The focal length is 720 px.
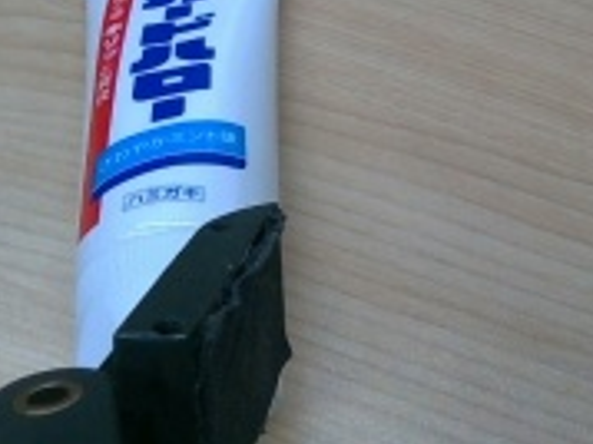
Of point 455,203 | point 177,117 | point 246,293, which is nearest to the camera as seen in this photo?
point 246,293

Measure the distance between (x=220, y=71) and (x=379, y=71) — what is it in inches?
2.28

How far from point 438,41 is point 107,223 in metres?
0.122

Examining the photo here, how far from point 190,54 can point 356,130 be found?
0.158 feet

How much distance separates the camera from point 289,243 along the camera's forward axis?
0.178 metres

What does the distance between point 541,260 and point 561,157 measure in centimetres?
3.5

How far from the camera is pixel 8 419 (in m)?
0.067

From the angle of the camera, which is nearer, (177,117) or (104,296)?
(104,296)

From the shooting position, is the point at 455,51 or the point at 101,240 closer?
the point at 101,240

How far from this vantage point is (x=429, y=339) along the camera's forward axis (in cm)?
15.9

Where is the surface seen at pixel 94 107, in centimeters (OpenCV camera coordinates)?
(-4.5, -2.6, 17.2)

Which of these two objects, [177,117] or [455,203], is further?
[455,203]

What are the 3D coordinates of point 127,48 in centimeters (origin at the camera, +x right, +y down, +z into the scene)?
(-4.0, -4.3, 18.5)

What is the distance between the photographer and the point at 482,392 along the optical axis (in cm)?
15.0

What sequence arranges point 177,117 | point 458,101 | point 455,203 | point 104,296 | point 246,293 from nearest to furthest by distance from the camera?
1. point 246,293
2. point 104,296
3. point 177,117
4. point 455,203
5. point 458,101

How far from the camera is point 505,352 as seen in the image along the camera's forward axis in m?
0.155

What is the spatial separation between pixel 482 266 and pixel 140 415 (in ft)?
0.372

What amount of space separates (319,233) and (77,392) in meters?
0.113

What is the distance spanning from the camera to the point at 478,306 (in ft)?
0.532

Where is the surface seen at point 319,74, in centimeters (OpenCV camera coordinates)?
(0.7, -4.3, 21.2)

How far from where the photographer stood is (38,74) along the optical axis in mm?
222

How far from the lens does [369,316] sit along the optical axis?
0.539ft

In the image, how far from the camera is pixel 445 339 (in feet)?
0.519
